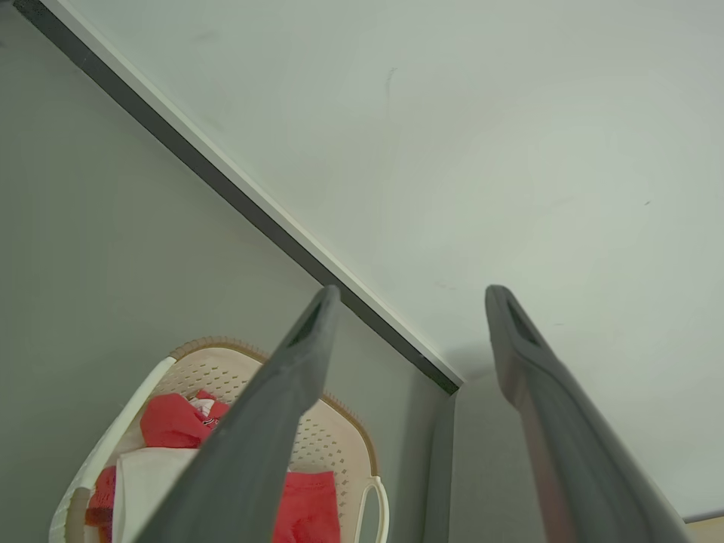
What is the direct line distance between the surface at (168, 203) and the surface at (427, 266)?
a) 0.43 m
b) 0.10 m
c) 0.21 m
a
Which is at a greater distance from the camera, the surface at (168, 203) or the surface at (427, 266)?
a) the surface at (168, 203)
b) the surface at (427, 266)
b
From the camera, how far is the surface at (160, 142)?
a) 1.24 m
b) 0.62 m
b
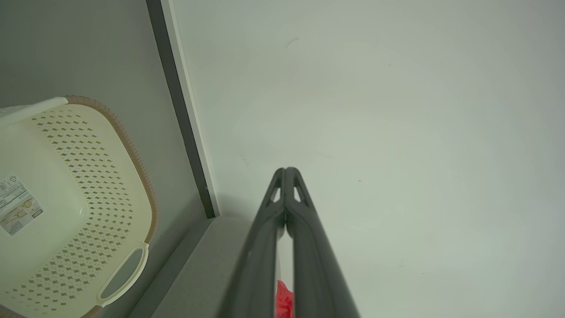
What is the direct line distance between the surface at (424, 53) and the surface at (203, 123)?
a) 0.53 m
b) 0.89 m
c) 1.50 m
a
Which is at a greater distance from the camera, the surface at (472, 71) or the surface at (169, 290)?
a) the surface at (472, 71)
b) the surface at (169, 290)
b
From the camera, how far is the surface at (424, 53)?
a) 0.78 m
b) 0.40 m
b
